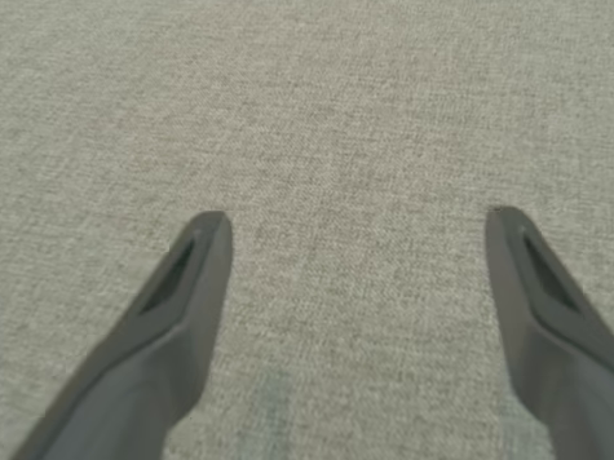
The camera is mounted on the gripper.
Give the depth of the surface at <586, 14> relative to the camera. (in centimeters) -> 20.9
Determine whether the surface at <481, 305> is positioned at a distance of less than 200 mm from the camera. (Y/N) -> Y
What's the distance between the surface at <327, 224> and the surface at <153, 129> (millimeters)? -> 67
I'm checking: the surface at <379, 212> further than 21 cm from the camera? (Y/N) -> N
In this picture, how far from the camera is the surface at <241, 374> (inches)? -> 5.2
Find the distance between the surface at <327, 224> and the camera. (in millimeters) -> 155
